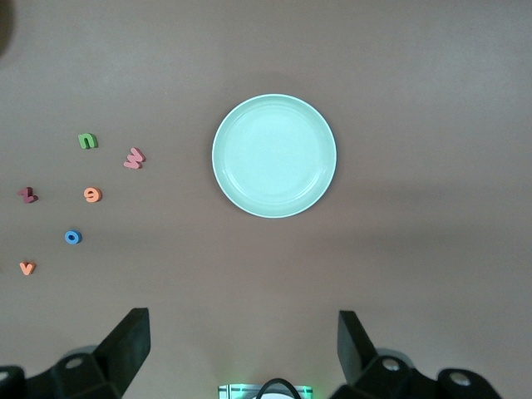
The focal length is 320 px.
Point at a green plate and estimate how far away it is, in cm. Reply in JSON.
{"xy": [274, 156], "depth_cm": 53.5}
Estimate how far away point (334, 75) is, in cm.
50.4
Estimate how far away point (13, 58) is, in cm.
50.3
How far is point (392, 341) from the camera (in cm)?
63.4
